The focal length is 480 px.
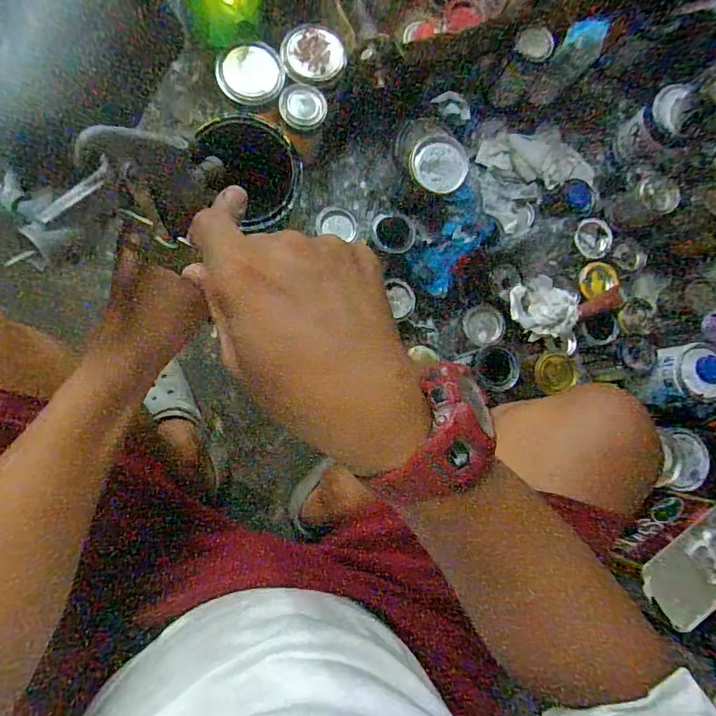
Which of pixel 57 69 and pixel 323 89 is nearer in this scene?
pixel 57 69

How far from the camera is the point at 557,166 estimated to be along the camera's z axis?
0.905 metres

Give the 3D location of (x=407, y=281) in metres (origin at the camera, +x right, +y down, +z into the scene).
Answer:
(0.084, -0.130, 0.813)

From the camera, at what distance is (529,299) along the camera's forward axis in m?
0.814

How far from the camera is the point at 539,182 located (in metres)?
0.898

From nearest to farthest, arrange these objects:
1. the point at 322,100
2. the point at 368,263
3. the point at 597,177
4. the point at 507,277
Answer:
the point at 368,263
the point at 322,100
the point at 507,277
the point at 597,177

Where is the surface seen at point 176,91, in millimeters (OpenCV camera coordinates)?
(-325, -477, 853)

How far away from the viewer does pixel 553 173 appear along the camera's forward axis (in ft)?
2.947

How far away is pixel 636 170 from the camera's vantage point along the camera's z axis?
0.870 m

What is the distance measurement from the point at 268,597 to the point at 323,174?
0.694 metres

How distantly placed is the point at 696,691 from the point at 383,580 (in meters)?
0.230

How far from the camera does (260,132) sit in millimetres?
647

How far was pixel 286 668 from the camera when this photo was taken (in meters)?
0.326

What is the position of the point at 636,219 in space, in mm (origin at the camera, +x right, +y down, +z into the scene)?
(489, -242, 835)

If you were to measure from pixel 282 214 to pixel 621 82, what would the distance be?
2.367ft

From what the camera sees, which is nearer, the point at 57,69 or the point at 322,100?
the point at 57,69

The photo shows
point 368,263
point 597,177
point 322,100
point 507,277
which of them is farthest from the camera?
point 597,177

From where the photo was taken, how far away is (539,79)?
864mm

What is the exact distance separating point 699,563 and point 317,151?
851 millimetres

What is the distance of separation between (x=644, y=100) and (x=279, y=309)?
0.985 metres

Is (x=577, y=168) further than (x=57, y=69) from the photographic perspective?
Yes

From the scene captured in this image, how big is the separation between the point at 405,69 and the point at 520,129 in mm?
257

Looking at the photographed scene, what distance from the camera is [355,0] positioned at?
31.10 inches
